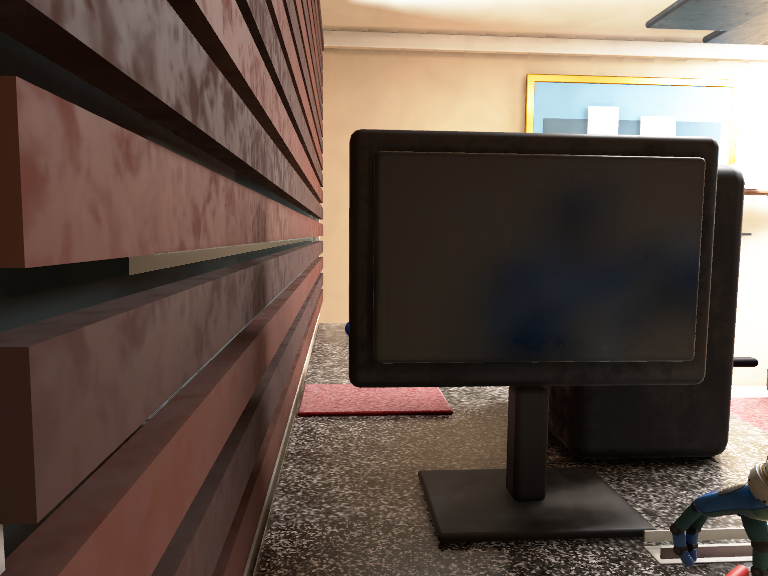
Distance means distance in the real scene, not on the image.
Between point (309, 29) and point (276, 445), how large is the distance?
1.649m

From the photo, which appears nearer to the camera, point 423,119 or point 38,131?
point 38,131

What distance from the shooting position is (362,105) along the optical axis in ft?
13.820

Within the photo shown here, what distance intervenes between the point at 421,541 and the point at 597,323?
0.462 m

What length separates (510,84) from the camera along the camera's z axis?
427.4 cm

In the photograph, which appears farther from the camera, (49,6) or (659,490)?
(659,490)

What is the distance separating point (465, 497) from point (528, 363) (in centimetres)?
27.0

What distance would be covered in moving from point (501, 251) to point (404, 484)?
1.641 feet

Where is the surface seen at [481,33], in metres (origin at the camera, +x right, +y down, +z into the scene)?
(0.697, -1.819, 4.167)

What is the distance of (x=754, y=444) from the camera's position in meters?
1.374

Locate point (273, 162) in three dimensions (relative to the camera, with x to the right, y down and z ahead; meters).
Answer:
(-0.198, -0.225, 1.046)

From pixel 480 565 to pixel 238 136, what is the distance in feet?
2.263

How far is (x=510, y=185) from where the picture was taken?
3.141ft

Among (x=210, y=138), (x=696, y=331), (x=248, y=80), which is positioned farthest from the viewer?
(x=696, y=331)

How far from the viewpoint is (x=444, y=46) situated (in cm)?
415.6

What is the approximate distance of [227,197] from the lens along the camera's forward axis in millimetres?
628

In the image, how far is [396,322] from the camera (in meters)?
0.965

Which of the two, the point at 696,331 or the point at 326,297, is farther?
the point at 326,297

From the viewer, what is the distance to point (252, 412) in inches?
32.56

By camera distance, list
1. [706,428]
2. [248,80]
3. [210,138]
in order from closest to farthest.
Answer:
[210,138] < [248,80] < [706,428]

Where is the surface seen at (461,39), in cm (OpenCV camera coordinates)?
(55.3, -177.3, 416.0)

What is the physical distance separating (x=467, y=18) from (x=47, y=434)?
163.03 inches

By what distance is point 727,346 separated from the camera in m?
1.240
